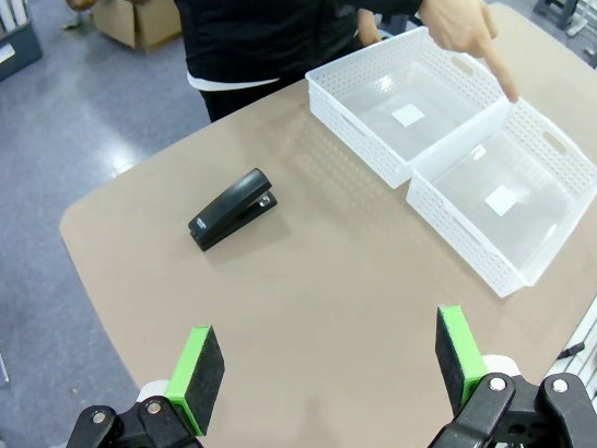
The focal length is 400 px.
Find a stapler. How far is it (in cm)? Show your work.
Location: (232, 210)
Endpoints: (191, 235), (270, 183)
Apparent size = sqrt((270 - 191)**2 + (235 - 183)**2) = 95 px
Physical size ~ 11.6 cm
Distance = focal length * physical size / apparent size = 400 * 11.6 / 95 = 48.8 cm
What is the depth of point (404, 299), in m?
0.471
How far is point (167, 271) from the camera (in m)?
0.477
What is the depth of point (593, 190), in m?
0.492
